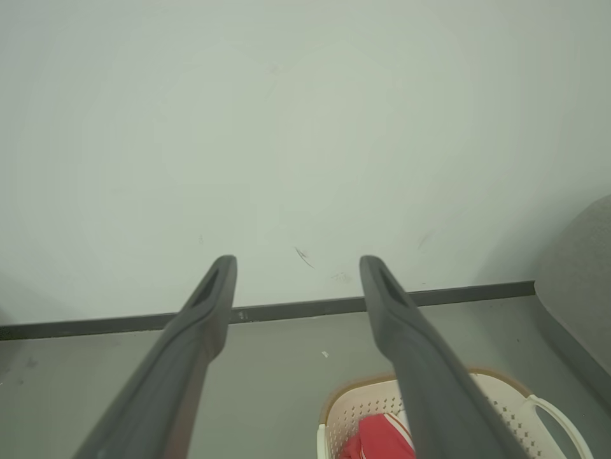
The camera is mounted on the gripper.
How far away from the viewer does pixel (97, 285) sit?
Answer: approx. 64.6 centimetres
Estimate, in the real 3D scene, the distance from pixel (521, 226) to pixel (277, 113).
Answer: approx. 54.8 centimetres
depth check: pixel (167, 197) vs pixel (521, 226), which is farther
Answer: pixel (521, 226)
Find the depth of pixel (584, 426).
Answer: approx. 49.0 centimetres
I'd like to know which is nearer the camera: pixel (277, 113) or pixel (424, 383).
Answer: pixel (424, 383)
